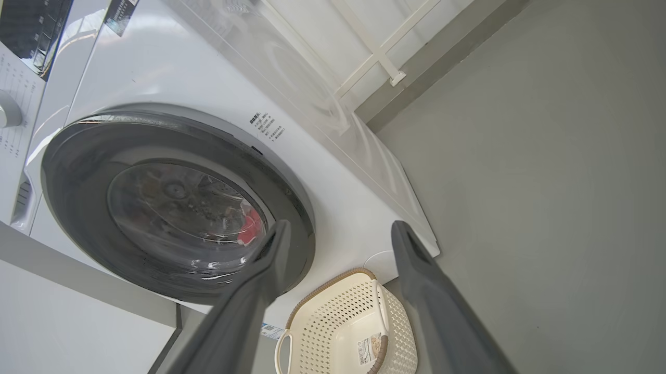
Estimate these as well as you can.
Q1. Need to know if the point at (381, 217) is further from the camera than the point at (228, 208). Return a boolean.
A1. False

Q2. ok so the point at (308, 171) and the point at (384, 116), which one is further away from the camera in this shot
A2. The point at (384, 116)

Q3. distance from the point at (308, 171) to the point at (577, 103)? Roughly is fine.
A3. Around 67 centimetres

